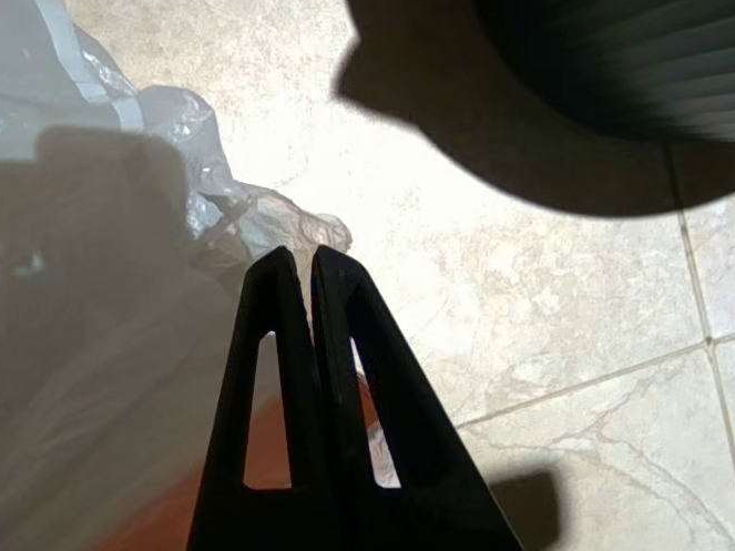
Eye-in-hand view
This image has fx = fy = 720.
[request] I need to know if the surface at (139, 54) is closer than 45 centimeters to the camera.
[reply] Yep
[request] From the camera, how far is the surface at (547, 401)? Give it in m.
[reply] About 0.370 meters
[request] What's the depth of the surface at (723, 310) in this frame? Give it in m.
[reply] About 0.385 meters
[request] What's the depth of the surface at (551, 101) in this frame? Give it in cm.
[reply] About 34.9 centimeters
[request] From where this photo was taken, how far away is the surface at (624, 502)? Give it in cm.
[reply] About 38.6 centimeters
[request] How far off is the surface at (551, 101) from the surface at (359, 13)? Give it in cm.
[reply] About 9.5 centimeters
